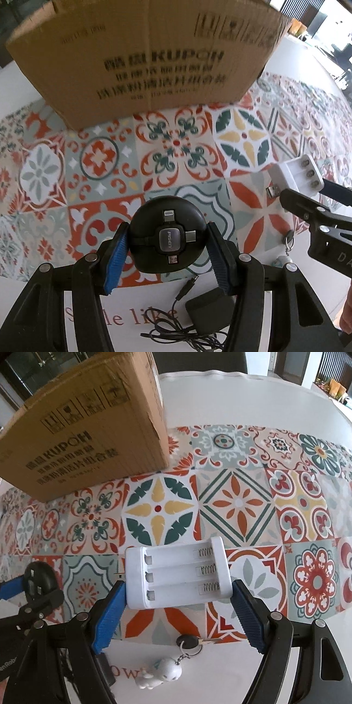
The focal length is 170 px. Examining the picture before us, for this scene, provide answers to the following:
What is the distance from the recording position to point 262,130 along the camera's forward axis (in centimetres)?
20.8

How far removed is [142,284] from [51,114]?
10.14 inches

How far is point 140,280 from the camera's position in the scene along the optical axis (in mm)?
148

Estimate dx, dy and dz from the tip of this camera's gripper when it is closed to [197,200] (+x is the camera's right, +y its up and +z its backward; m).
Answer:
(0.030, 0.015, -0.047)

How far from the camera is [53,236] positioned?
0.148 m

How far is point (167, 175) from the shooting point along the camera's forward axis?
0.178 meters

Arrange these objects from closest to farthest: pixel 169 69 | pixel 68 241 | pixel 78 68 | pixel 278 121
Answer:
pixel 78 68 → pixel 169 69 → pixel 68 241 → pixel 278 121

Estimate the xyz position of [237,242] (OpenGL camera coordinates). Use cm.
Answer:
(7.1, -7.4, -16.8)

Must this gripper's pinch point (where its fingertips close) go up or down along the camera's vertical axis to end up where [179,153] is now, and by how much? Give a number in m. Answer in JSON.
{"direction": "up", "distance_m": 0.067}

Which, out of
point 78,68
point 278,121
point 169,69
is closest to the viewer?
point 78,68

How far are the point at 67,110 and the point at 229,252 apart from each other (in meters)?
0.182

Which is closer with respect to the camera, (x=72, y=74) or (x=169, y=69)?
(x=72, y=74)

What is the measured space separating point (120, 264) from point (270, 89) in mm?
329

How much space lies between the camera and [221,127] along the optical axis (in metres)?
0.200

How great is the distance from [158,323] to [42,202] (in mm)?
201

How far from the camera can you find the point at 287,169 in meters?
0.132

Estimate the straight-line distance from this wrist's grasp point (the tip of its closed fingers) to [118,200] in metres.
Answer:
0.068

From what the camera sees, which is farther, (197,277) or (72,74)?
(197,277)

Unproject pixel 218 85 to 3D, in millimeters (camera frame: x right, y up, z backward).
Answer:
(48, 103, -163)

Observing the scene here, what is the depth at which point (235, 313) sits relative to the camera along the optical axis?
0.041 metres

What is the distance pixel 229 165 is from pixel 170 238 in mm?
125

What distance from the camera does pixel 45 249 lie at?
0.141 m

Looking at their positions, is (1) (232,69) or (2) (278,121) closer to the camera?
(1) (232,69)

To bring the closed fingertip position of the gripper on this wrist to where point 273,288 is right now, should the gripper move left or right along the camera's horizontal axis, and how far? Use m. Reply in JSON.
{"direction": "right", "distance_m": 0.054}

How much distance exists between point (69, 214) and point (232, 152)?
0.671ft

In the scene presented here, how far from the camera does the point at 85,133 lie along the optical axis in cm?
18.1

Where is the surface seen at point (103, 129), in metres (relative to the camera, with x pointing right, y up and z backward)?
(-0.088, 0.057, -0.184)
